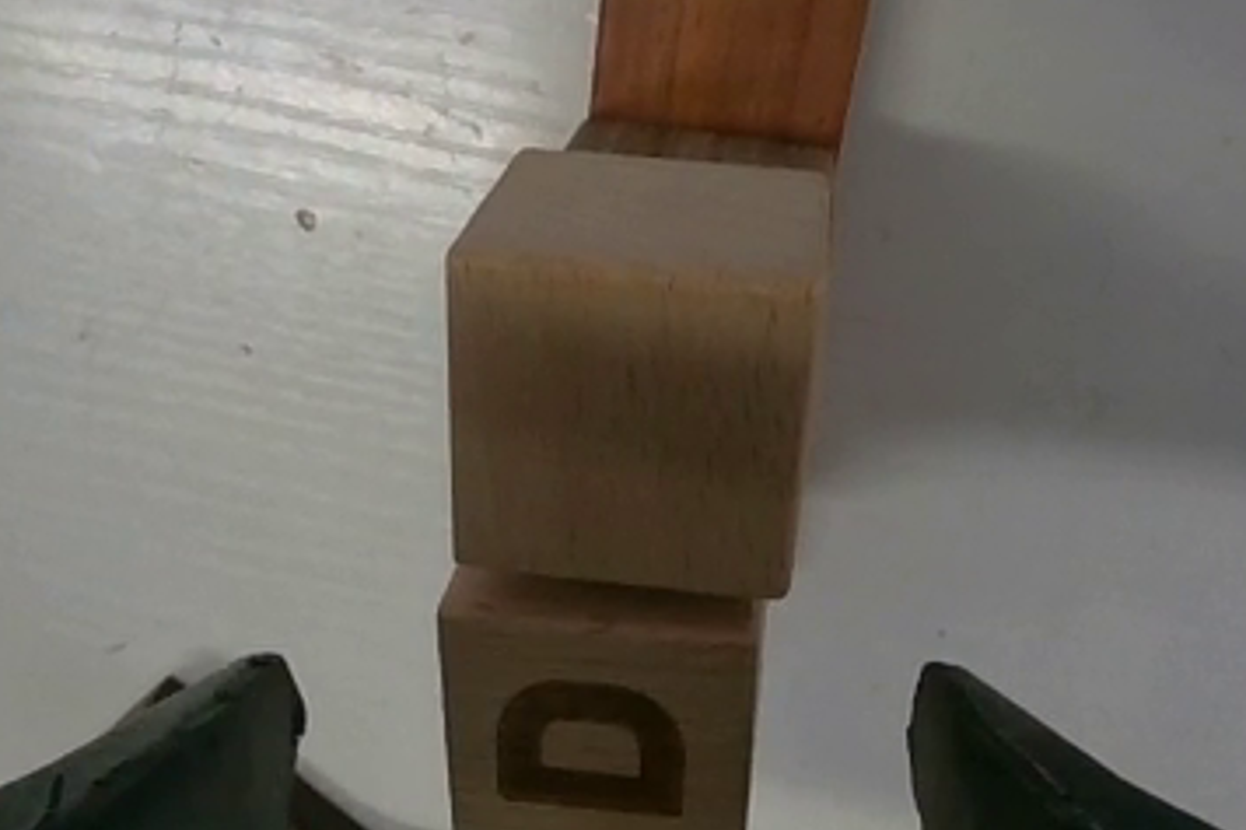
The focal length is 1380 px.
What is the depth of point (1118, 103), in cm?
16.7
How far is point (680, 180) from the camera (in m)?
0.126
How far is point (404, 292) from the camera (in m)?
0.192
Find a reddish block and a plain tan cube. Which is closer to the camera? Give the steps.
Reddish block: pixel (726, 33), depth ≈ 15.5 cm
Plain tan cube: pixel (638, 372), depth ≈ 11.1 cm
Depths: 11.1 < 15.5
Closer: plain tan cube
